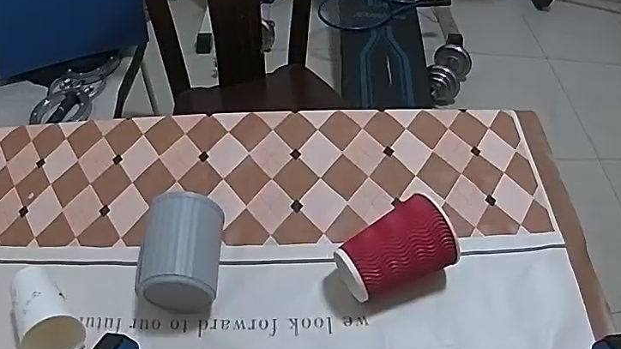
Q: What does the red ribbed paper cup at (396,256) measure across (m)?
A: 0.078 m
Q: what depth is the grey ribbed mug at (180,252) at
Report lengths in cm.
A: 48.3 cm
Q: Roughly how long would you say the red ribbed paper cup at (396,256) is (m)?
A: 0.120 m
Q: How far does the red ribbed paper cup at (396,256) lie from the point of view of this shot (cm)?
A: 51.9 cm
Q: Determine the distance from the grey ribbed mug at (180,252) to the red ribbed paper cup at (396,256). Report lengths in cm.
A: 21.1 cm
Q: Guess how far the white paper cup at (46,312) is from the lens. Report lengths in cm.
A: 43.4 cm
